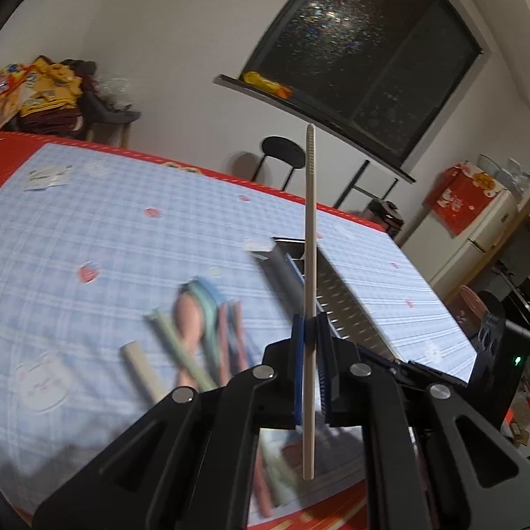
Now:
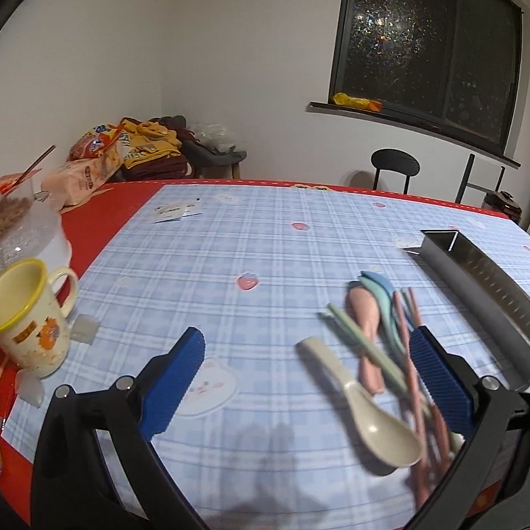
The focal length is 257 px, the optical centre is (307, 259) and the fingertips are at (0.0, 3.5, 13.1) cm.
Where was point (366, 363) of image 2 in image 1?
[183, 374]
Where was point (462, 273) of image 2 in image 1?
[304, 288]
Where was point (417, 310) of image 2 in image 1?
[241, 325]
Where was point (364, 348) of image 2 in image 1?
[181, 359]
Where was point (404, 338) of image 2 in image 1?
[223, 352]
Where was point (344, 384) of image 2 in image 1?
[157, 394]
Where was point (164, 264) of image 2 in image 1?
[22, 243]
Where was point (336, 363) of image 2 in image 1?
[152, 371]
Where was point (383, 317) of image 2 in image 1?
[206, 328]
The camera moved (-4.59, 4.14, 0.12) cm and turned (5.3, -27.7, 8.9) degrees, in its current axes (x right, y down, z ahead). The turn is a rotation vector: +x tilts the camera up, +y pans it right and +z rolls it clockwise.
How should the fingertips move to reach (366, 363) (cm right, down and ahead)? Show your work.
Same point in image 1: (183, 374)
Lens distortion: too large to triangulate
Estimated depth ≈ 21.2 cm
Right of the camera ≈ 5.3 cm
Down from the camera ≈ 9.3 cm
From the fingertips = (right, down, depth) − fingertips = (5.3, 9.3, 21.2) − (0.0, 3.5, 13.1) = (5.3, 5.8, 8.1) cm
If I closed now, would that point be between the fingertips? no
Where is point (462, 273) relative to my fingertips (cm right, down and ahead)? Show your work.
Same point in image 1: (304, 288)
Lens distortion: significant, but it mostly cancels in the depth
Without the rotation = (304, 288) rotated by (-5.3, 27.7, -8.9) degrees = (446, 308)
Parallax in y = 308 − 273 = 35 px
Pixels from centre = 308 − 259 = 49 px
Depth = (focal length × move down − pixels from centre × move ahead) ÷ parallax = (257 × 4.14 − 49 × 0.12) ÷ 35 = (1063.98 − 5.88) ÷ 35 = 1058.1 ÷ 35 = 30.2 cm
Right of the camera ≈ 20.9 cm
Down from the camera ≈ 1.9 cm
From the fingertips = (right, down, depth) − fingertips = (20.9, 1.9, 30.2) − (0.0, 3.5, 13.1) = (20.9, -1.6, 17.1) cm
If I closed now, would that point be between the fingertips? no
